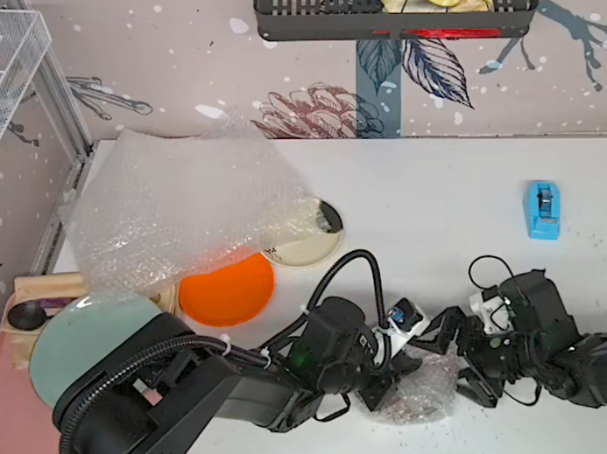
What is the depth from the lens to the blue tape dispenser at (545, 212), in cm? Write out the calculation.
Actual size ~ 11.2 cm
Edge pixels: (545, 179), (545, 244)
Size in pixels = 244 - 179 = 65 px
Focal length ~ 640 px
Distance = focal length * actual size / size in pixels = 640 * 11.2 / 65 = 110.3 cm
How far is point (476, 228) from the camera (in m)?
1.093
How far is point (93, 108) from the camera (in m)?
1.213
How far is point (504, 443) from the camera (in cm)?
86.6
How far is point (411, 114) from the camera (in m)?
1.234
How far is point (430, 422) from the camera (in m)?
0.866
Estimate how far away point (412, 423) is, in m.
0.858
